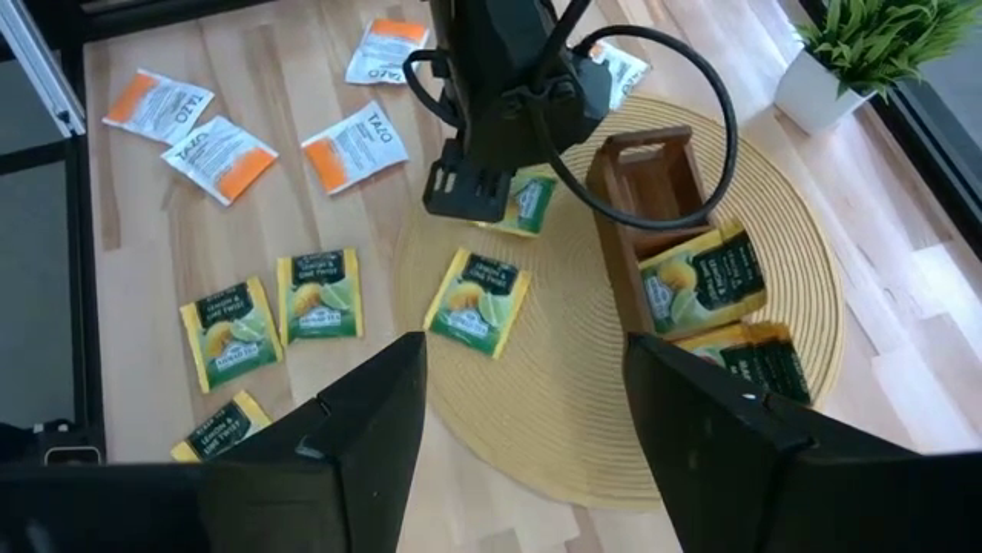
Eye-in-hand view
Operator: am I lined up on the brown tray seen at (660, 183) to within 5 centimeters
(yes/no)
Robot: no
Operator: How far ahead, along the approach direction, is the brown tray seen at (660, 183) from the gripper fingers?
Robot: about 312 millimeters
